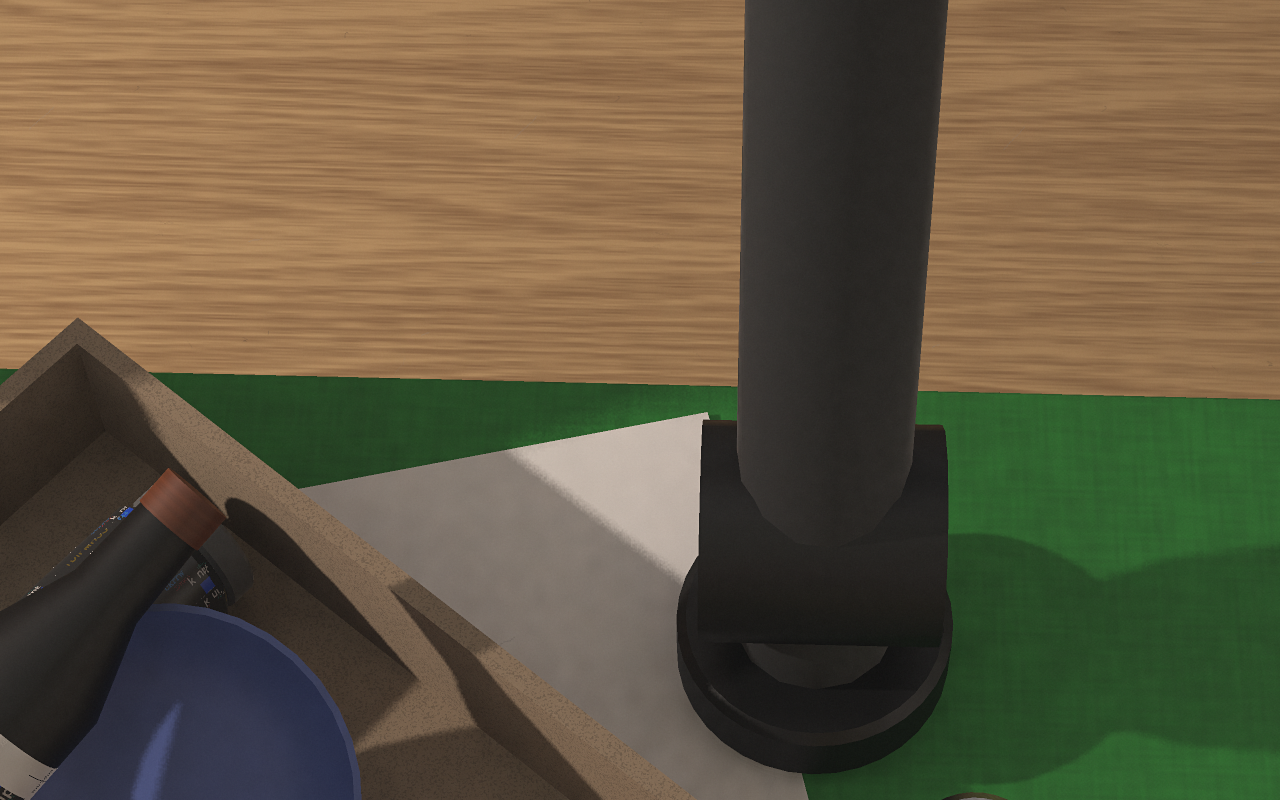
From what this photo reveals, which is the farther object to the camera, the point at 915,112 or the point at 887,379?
the point at 887,379

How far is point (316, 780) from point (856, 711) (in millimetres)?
222

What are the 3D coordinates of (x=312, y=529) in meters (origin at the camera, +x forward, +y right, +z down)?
(1.236, -0.135, 0.054)

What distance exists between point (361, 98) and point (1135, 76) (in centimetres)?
57.5

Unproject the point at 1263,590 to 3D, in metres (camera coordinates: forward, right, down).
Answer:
(1.299, 0.271, 0.083)

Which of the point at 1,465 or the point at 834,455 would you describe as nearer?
the point at 834,455

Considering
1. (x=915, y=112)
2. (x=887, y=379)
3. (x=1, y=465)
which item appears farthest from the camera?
(x=1, y=465)

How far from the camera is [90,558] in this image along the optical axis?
3.808ft

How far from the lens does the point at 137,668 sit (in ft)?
3.984

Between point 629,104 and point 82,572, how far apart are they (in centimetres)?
111.7

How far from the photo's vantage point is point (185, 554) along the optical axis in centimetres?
116.4

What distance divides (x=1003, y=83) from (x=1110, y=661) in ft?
3.291

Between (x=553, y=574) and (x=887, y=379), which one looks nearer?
(x=887, y=379)

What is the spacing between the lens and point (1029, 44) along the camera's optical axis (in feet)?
7.349

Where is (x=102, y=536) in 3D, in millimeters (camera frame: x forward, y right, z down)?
(1248, -224, 57)

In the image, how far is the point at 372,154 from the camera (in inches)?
86.50

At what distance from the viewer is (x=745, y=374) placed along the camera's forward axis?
1.115m

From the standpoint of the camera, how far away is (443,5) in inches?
89.38

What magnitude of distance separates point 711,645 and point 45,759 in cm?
27.9

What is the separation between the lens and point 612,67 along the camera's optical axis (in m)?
2.236

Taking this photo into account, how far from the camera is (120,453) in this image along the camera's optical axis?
1.340 metres

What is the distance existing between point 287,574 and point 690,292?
2.815ft

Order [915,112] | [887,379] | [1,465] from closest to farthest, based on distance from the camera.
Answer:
1. [915,112]
2. [887,379]
3. [1,465]
